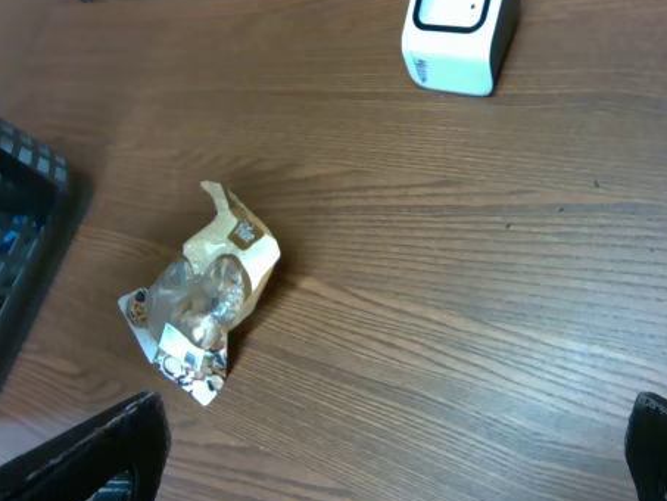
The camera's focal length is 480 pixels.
Q: If a tool must reach the packet at (x=184, y=311) from the side not facing the white barcode scanner, is that left or right, from the camera's view?
a. right
b. left
A: b
Q: Imagine a barrier running down the left edge of the frame. Which would be nearer to it sideways, the packet at (x=184, y=311) or the white barcode scanner?
a. the packet
b. the white barcode scanner
A: a
Q: If y coordinates were measured upward from the bottom edge of the photo, which of the white barcode scanner or the packet at (x=184, y=311) would have the smaller y?
a. the white barcode scanner
b. the packet
A: b
